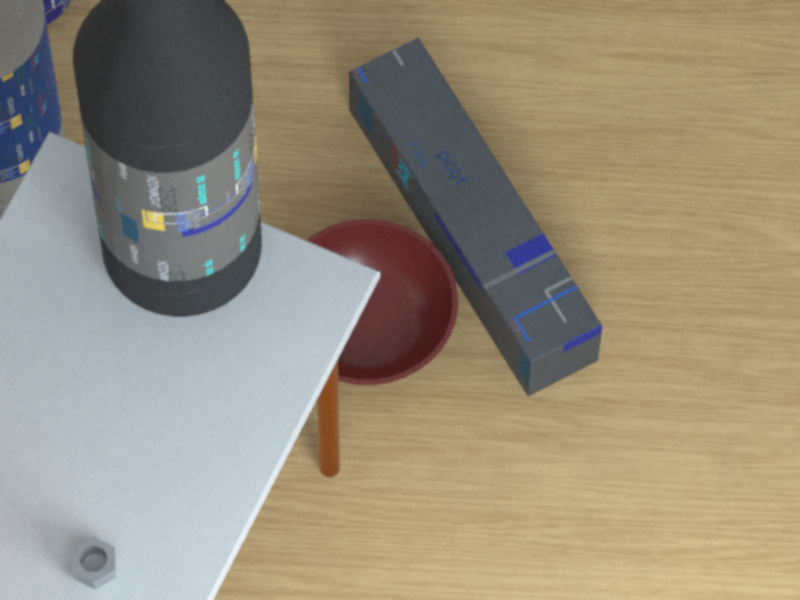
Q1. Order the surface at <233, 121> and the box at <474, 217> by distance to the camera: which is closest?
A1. surface at <233, 121>

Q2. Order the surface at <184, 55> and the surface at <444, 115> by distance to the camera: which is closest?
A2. surface at <184, 55>

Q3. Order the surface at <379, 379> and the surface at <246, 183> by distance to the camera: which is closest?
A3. surface at <246, 183>

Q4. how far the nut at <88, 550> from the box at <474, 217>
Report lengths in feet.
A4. 1.2

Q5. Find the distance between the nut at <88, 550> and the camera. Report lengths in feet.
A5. 5.5

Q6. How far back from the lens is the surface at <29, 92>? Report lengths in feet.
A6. 6.2

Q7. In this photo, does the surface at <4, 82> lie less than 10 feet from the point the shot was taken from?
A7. Yep

